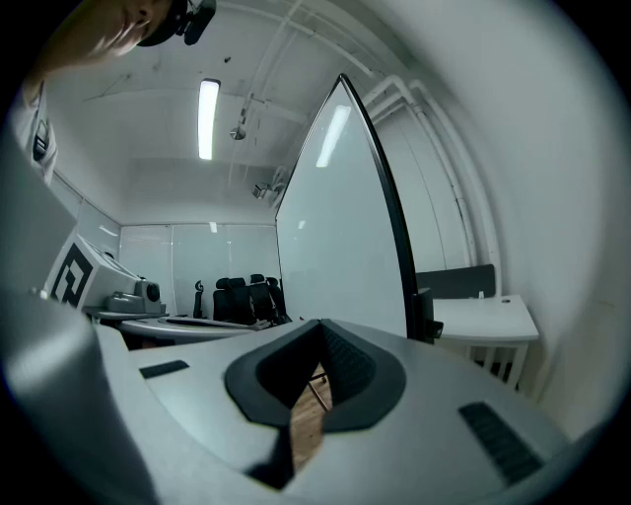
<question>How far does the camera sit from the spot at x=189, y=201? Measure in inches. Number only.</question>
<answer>100.5</answer>
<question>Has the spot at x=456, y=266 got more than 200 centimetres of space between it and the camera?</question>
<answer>no</answer>
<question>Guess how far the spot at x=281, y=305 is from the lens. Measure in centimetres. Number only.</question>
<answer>265.2</answer>
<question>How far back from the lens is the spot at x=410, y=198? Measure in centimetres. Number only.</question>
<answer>131.1</answer>
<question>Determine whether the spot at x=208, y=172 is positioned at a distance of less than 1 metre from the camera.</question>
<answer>no</answer>
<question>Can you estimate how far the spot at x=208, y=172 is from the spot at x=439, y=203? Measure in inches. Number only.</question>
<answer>168.8</answer>
